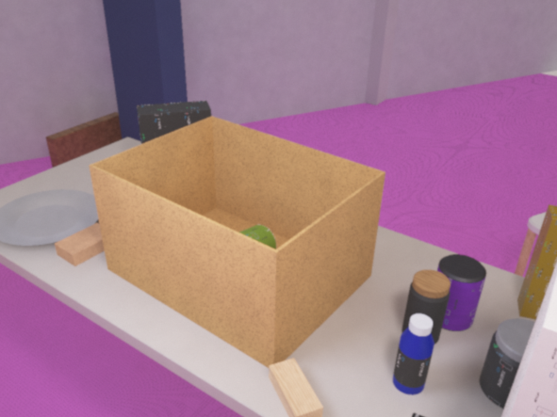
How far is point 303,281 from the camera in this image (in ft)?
2.557

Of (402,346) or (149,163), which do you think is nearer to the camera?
(402,346)

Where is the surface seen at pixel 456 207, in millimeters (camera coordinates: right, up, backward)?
(878, 5, -2630)

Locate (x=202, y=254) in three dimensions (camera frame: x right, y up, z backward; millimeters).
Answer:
(-114, -69, -793)

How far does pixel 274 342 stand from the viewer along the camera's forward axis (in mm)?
770

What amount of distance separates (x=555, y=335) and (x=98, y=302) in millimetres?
733

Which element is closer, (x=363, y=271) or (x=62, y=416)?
(x=363, y=271)

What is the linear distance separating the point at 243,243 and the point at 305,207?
331mm

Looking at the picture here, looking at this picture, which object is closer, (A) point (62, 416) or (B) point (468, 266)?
(B) point (468, 266)

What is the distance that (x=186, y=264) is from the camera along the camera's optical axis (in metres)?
0.831

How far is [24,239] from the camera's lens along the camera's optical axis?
1.067m

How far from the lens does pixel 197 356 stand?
2.702ft

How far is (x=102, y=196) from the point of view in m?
0.908

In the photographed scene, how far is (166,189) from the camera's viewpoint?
1.056 m

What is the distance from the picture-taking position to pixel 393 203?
2.649 meters

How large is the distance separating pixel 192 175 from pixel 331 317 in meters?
0.421

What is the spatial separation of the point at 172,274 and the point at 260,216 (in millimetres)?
305
